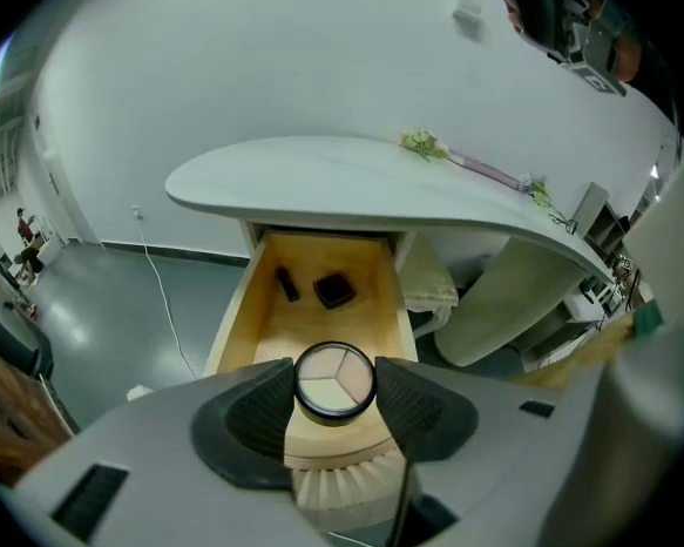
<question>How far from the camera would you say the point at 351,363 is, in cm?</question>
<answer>9.6 cm</answer>
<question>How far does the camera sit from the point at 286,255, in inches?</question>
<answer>13.2 in</answer>
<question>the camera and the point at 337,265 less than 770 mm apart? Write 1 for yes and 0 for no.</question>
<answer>1</answer>
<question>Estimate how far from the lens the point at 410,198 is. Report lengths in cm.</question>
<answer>14.1 cm</answer>
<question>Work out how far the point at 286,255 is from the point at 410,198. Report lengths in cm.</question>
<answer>25.8 cm</answer>
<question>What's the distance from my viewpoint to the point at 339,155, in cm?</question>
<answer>25.3 cm</answer>
